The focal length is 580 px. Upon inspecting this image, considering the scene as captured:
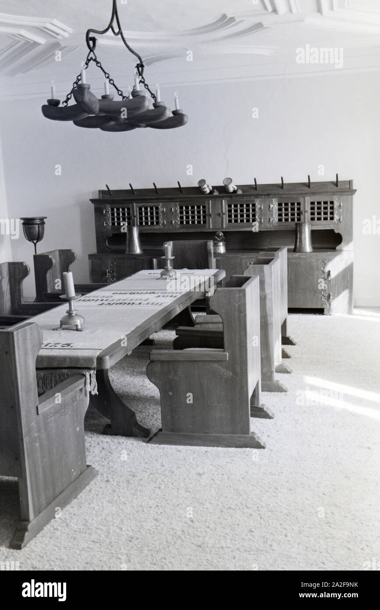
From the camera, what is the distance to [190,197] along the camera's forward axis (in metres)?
6.58

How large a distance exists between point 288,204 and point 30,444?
484 centimetres

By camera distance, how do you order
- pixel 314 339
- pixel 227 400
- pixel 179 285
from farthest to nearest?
pixel 314 339, pixel 179 285, pixel 227 400

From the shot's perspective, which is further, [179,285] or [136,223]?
[136,223]

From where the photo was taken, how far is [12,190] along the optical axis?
7.62 m

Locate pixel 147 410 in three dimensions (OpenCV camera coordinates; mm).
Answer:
(-271, 668, 3664)

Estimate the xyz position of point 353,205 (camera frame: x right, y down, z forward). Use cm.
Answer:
(184, -112, 653)

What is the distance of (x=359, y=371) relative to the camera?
13.9 ft

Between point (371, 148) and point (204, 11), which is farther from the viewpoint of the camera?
point (371, 148)

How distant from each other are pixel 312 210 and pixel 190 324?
80.7 inches

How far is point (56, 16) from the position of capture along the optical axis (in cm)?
494

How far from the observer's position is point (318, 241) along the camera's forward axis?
6703 mm

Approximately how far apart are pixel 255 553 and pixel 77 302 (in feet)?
7.36

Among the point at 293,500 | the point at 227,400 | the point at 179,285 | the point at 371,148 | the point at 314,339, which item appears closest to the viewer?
the point at 293,500

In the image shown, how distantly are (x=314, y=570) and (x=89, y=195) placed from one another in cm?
602

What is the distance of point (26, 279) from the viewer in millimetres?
7688

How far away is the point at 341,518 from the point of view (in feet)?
7.77

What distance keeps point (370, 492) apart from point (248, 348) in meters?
0.91

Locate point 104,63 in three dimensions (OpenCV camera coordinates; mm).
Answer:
(-970, -2746, 6621)

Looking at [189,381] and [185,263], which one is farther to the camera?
[185,263]

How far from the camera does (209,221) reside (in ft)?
21.6

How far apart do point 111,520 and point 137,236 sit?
15.0 ft

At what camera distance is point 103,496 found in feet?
8.61
